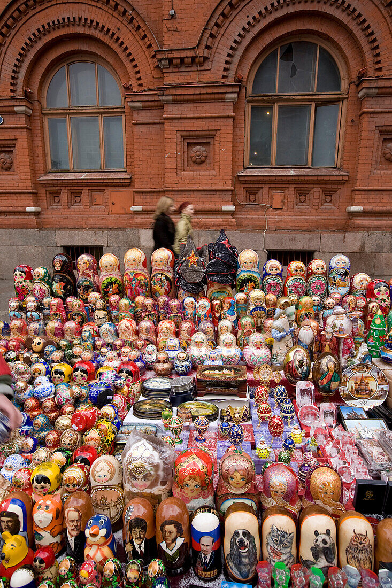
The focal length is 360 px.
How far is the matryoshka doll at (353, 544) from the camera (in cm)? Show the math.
Opposite edges: (357, 511), (357, 569)
True size ~ 31.4 cm
Size in pixels = 569 - 511 = 58 px
Distance = focal length * true size / size in pixels = 360 * 31.4 / 58 = 194.9 cm
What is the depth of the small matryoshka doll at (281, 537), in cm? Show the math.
Opposite edges: (272, 506), (273, 566)
True size ~ 33.7 cm
Size in pixels = sqrt((273 - 272)**2 + (566 - 506)**2) = 60 px
Distance = focal length * true size / size in pixels = 360 * 33.7 / 60 = 202.2 cm
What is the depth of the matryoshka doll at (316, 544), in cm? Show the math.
Opposite edges: (325, 509), (325, 575)
True size ~ 36.8 cm
Size in pixels = 575 - 509 = 66 px
Distance = focal length * true size / size in pixels = 360 * 36.8 / 66 = 200.7 cm
